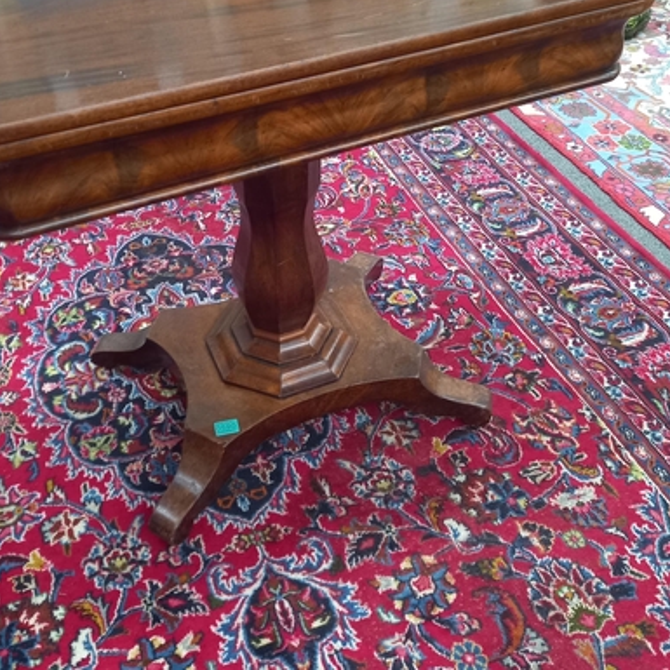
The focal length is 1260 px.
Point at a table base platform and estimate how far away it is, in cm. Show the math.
Pixel: (267, 411)
Opposite edges: (100, 366), (482, 387)
Span in the image = √((482 − 100)² + (387 − 366)²) = 383 px
Real span ≈ 58.0 cm
Distance = focal length × real span / span in the image = 1260 × 58.0 / 383 = 190.8 cm
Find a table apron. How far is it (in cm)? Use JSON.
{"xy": [277, 134], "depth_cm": 151.4}
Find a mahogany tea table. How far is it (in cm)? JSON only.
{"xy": [258, 117], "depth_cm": 149.6}
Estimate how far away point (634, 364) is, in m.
2.011
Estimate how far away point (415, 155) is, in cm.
249.5
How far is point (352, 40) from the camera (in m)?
1.498
